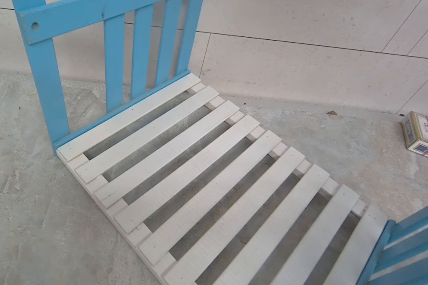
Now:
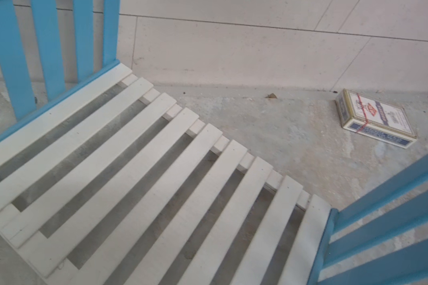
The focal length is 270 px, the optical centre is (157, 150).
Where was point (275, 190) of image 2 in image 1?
[330, 196]
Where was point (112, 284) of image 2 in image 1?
[178, 249]
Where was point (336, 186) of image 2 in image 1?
[396, 203]
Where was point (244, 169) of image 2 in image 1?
[300, 174]
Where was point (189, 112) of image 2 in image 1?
[251, 119]
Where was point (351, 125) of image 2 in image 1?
[417, 147]
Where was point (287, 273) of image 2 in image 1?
[337, 269]
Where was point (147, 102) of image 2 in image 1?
[212, 108]
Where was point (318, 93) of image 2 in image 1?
[382, 114]
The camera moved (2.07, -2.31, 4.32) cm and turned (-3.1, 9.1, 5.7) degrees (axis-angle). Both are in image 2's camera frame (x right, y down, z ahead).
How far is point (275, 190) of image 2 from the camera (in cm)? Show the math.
Match in image 1: (330, 196)
Lens distortion: small
Corrected for the turn = (330, 196) rotated by (3.1, -9.1, -5.7) degrees = (277, 164)
Disparity in y = 164 - 190 = -26 px
Pixels from centre = 164 - 150 = 14 px
Depth = (focal length × move down - pixels from centre × move ahead) / disparity = (270 × (-2.31) - 14 × 4.32) / (-26) = (-623.7 - 60.48) / (-26) = -684.18 / (-26) = 26.3 cm
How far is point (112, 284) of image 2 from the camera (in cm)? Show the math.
Match in image 1: (178, 249)
Lens distortion: small, but non-square pixels can throw off triangulation
Estimated depth ≈ 20.6 cm
